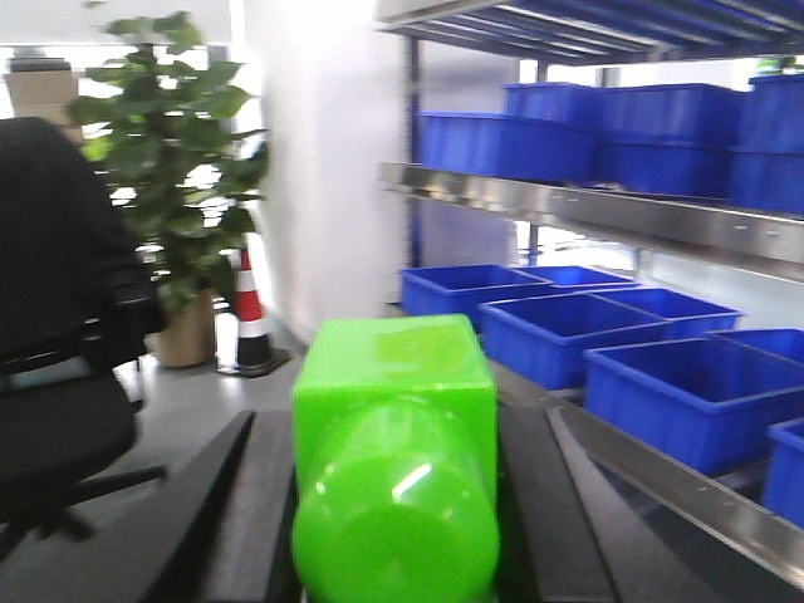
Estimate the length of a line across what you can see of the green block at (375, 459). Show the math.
Actual size ≈ 2.9 cm
Edges: (295, 459), (498, 459)
Size in the image = 498 - 295 = 203 px
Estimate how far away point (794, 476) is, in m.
0.968
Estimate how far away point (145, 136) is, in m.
2.837
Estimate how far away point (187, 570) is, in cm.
7.3
